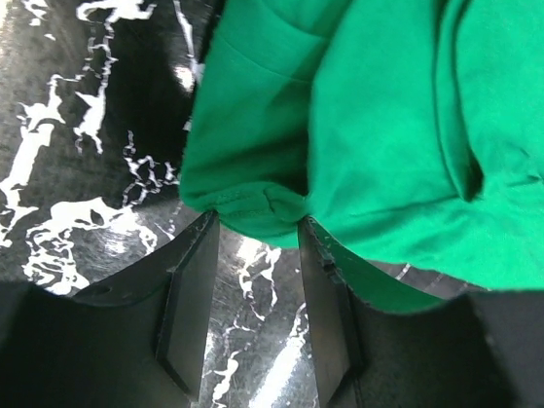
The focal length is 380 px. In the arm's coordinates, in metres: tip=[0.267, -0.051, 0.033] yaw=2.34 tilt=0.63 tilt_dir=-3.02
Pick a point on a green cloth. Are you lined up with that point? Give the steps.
Green cloth: pixel (385, 93)
Spot straight below the gripper: (251, 218)
Gap right in the image ≈ 0.069 m
Gap up in the image ≈ 0.046 m
Image right, in the arm's axes = (cos(yaw), sin(yaw)) = (cos(2.34), sin(2.34)) = (-0.696, 0.718)
Image up, in the arm's axes = (-sin(yaw), cos(yaw)) = (-0.718, -0.696)
Move = gap right * image right + gap up * image up = 0.069 * (-0.696, 0.718) + 0.046 * (-0.718, -0.696) = (-0.081, 0.018) m
New position = tip + move = (0.267, -0.051) + (-0.081, 0.018) = (0.186, -0.033) m
Length of the move = sqrt((-0.081)^2 + 0.018^2) = 0.083 m
Lined up (within 0.02 m)? 0.083 >= 0.02, so no
